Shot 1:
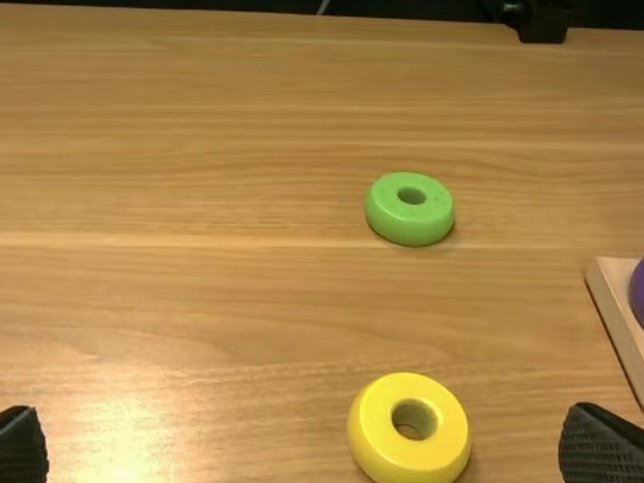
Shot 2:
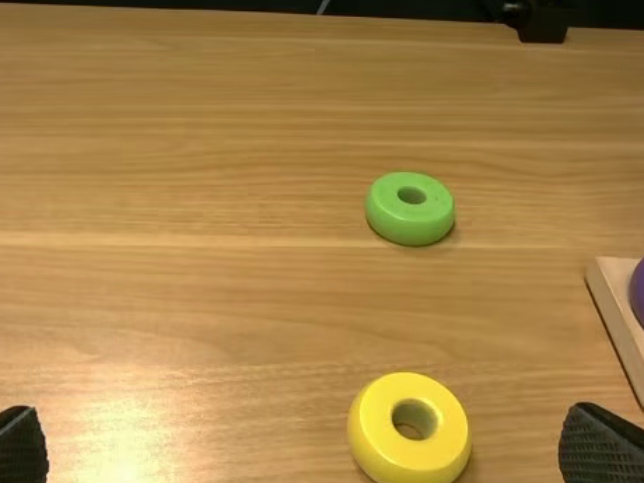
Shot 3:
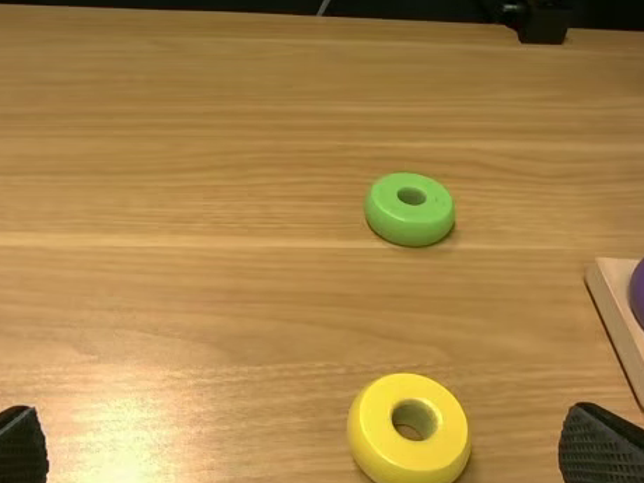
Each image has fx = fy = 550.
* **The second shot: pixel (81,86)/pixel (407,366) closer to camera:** pixel (407,366)
